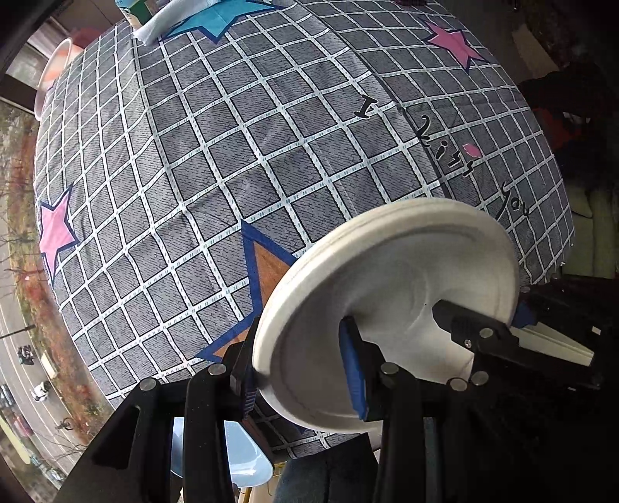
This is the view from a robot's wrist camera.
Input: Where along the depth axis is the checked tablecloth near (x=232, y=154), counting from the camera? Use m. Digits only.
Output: 0.227
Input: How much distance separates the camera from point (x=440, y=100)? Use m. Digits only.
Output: 0.225
